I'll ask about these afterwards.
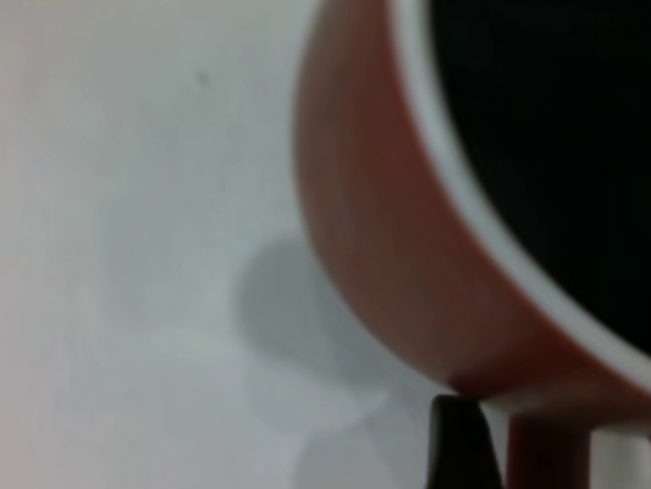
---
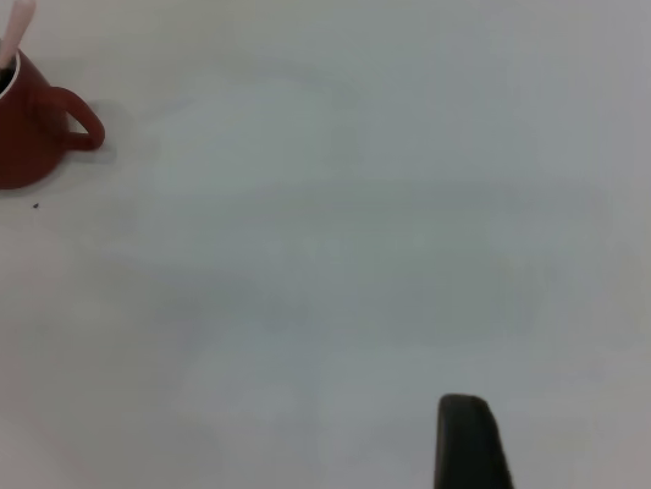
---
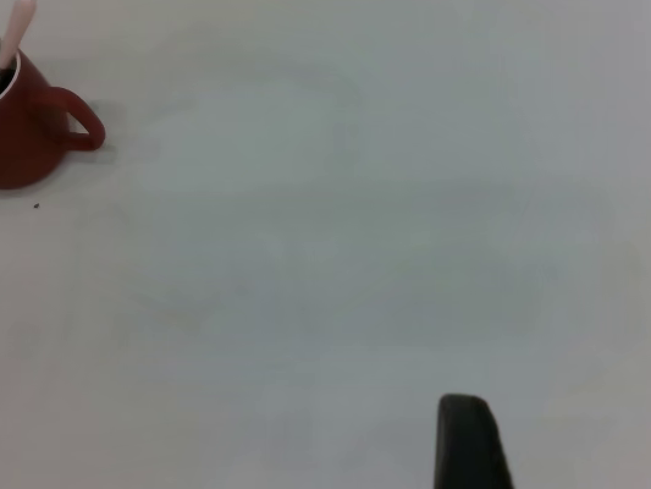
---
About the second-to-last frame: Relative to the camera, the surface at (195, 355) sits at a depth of 19.8 inches.
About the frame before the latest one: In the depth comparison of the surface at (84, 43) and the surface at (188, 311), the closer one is the surface at (188, 311).
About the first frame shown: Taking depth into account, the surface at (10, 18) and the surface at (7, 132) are 1.0 inches apart.
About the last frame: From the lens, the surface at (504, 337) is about 19.7 inches away.
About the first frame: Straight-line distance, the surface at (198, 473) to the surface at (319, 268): 2.0 inches.
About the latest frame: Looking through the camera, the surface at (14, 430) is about 19.1 inches away.
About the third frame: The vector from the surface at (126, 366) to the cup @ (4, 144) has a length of 7.2 inches.
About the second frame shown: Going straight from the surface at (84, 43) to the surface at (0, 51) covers 4.9 inches.
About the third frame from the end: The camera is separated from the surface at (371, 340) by 6.6 inches.
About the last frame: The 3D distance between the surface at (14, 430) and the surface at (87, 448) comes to 2.0 inches.
